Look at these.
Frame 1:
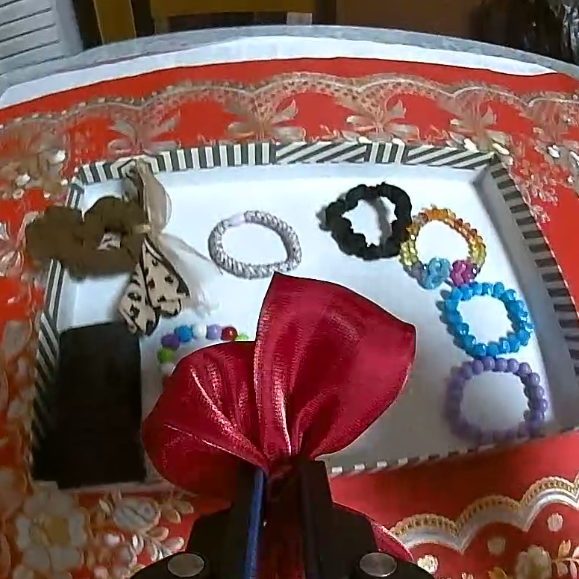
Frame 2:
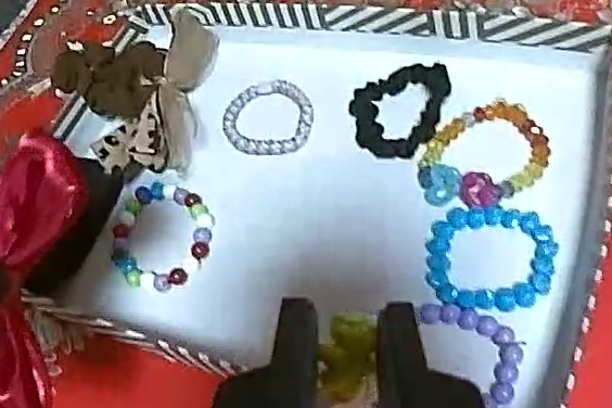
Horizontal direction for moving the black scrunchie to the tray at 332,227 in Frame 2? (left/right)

left

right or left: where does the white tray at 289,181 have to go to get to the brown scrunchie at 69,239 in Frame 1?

left

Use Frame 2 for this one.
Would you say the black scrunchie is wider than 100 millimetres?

no

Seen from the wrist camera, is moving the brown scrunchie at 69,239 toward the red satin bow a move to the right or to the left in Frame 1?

right

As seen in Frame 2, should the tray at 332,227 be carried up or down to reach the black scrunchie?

up

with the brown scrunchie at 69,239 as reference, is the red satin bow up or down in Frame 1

down

